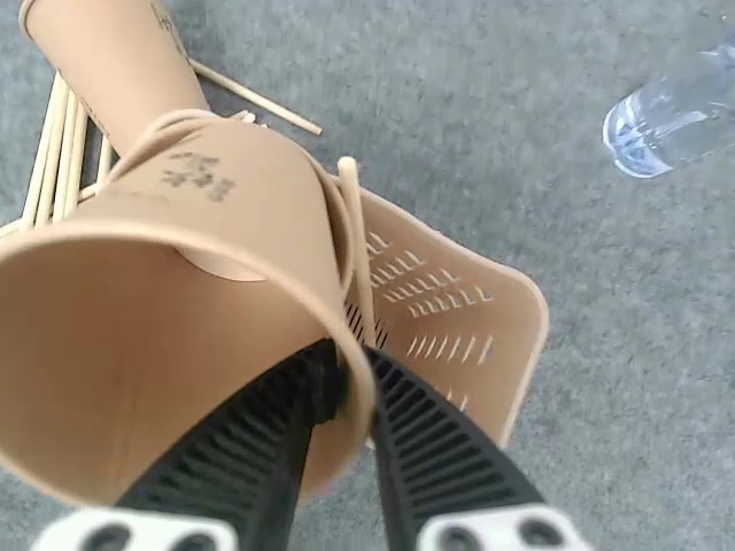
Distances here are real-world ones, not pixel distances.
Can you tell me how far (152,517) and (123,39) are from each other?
260 millimetres

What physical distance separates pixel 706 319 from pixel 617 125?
161 millimetres

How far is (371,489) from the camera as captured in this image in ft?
1.04

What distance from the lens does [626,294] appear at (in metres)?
0.38

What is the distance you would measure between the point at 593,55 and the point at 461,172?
0.505 ft

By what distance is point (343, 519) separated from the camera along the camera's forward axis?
1.017 ft

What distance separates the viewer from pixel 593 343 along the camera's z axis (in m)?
0.37

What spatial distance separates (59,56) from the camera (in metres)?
0.26

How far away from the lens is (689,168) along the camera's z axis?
0.41 metres

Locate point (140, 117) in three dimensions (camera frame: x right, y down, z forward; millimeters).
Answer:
(-123, -83, 270)

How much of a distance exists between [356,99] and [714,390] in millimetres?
336

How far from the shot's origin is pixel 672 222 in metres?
0.40

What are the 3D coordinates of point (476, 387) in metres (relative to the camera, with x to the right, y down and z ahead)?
(0.041, 0.047, 0.220)

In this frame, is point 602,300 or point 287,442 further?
point 602,300

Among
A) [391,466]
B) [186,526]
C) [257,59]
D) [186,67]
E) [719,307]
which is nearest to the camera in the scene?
[186,526]

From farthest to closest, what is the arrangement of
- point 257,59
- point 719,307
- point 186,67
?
point 719,307
point 257,59
point 186,67

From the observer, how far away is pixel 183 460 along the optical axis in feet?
0.29

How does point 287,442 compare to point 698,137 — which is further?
point 698,137

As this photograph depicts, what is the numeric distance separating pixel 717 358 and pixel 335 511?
0.30 m

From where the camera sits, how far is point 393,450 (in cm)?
9.9

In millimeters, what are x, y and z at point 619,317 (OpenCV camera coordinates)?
(174, 30, 375)

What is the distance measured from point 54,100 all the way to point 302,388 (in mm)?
290

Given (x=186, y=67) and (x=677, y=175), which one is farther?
(x=677, y=175)
